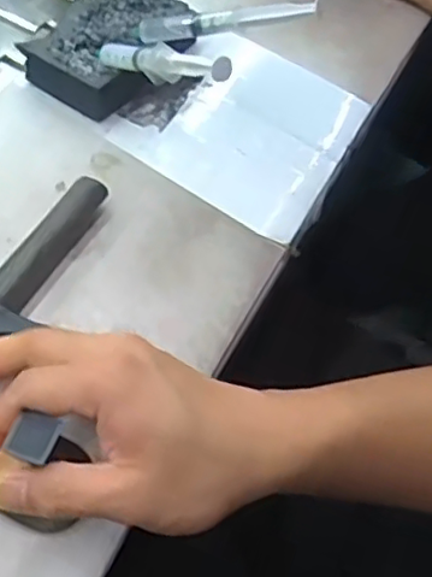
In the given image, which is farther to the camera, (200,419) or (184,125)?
(184,125)

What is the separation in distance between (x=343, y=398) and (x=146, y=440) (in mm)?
111

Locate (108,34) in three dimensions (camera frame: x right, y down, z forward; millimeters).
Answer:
(-83, -199, 529)

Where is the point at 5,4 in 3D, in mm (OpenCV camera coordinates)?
(-217, -293, 683)

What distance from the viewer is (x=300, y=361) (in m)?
0.92

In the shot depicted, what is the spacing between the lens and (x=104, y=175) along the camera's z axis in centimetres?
49.1

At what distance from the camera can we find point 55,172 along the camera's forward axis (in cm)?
49.0

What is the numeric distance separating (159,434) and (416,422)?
0.13 meters

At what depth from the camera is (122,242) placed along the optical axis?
464 millimetres

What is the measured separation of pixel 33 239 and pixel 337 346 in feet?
1.86

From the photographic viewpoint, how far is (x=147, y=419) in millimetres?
325

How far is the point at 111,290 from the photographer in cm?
43.8

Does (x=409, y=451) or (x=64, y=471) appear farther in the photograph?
(x=409, y=451)

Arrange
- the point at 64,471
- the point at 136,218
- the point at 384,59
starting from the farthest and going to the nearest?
the point at 384,59 > the point at 136,218 > the point at 64,471

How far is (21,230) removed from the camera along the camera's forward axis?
1.494ft

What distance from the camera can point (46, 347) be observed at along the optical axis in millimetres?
358

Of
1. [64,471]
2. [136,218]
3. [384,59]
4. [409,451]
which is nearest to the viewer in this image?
[64,471]

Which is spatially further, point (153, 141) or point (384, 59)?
point (384, 59)

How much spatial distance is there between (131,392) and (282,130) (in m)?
0.29

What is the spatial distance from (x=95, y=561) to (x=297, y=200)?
0.27 metres

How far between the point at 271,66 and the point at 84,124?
17.0 centimetres

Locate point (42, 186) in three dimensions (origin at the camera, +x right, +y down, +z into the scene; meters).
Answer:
(-0.122, -0.072, 0.484)

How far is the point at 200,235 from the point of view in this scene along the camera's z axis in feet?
1.56
